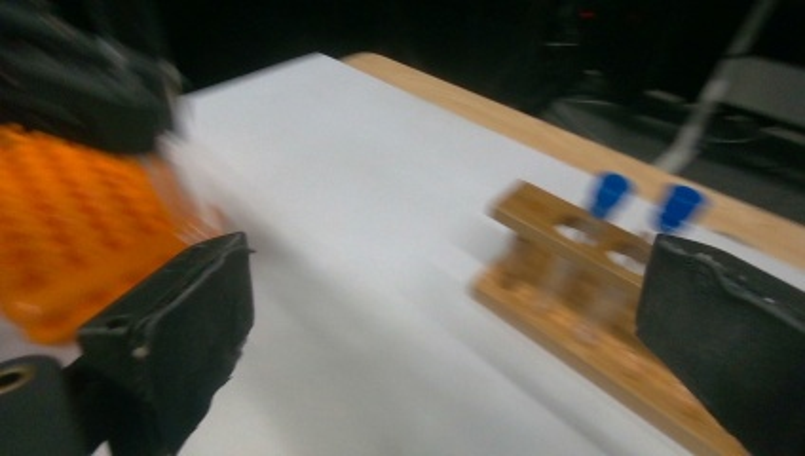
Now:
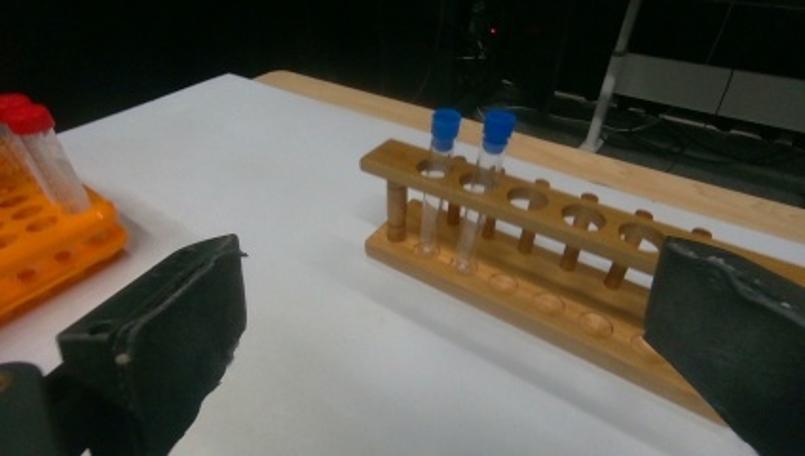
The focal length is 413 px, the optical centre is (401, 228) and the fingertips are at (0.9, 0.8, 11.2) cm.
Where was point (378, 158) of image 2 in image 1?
[511, 207]
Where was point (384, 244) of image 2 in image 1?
[492, 289]
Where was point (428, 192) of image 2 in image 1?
[564, 255]
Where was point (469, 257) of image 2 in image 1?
[598, 328]
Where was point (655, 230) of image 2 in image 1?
out of view
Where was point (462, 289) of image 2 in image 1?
[578, 359]
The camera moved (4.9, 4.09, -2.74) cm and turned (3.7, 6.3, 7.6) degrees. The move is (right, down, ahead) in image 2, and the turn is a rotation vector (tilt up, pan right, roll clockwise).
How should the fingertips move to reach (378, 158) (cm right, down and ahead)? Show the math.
Match in image 1: (511, 207)
Lens distortion: small
Without the rotation = (511, 207) rotated by (-3.7, -6.3, -7.6) degrees = (462, 223)
Disparity in x = 462 - 378 = 84 px
Pixels from centre = 462 - 401 = 61 px
Depth = (focal length * move right - pixels from centre * move ahead) / disparity = (413 * 4.9 - 61 * (-2.74)) / 84 = (2023.7 - (-167.14)) / 84 = 2190.84 / 84 = 26.1 cm
Right of the camera = (x - centre x) * depth / focal length = (378 - 401) * 26.1 / 413 = -1.5 cm
Down from the camera = (y - centre y) * depth / focal length = (158 - 228) * 26.1 / 413 = -4.4 cm
Offset = (right, down, depth) - fingertips = (-1.5, -4.4, 26.1) - (0.9, 0.8, 11.2) = (-2.4, -5.2, 14.9) cm
Would closing now pinch that exact spot? no
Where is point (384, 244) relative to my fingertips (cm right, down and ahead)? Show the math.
Match in image 1: (492, 289)
Lens distortion: small
Without the rotation = (492, 289) rotated by (-3.7, -6.3, -7.6) degrees = (455, 306)
Disparity in x = 455 - 384 = 71 px
Pixels from centre = 455 - 401 = 54 px
Depth = (focal length * move right - pixels from centre * move ahead) / disparity = (413 * 4.9 - 54 * (-2.74)) / 71 = (2023.7 - (-147.96)) / 71 = 2171.66 / 71 = 30.6 cm
Right of the camera = (x - centre x) * depth / focal length = (384 - 401) * 30.6 / 413 = -1.3 cm
Down from the camera = (y - centre y) * depth / focal length = (244 - 228) * 30.6 / 413 = 1.2 cm
Offset = (right, down, depth) - fingertips = (-1.3, 1.2, 30.6) - (0.9, 0.8, 11.2) = (-2.2, 0.4, 19.4) cm
Would closing now pinch that exact spot? no
